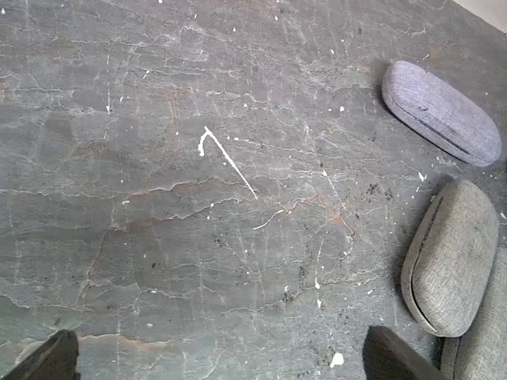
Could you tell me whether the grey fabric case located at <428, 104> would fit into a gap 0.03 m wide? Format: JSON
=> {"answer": false}
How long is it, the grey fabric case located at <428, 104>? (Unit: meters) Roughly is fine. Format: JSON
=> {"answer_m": 0.16}
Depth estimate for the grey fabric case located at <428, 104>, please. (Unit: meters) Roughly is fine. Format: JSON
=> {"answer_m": 0.31}
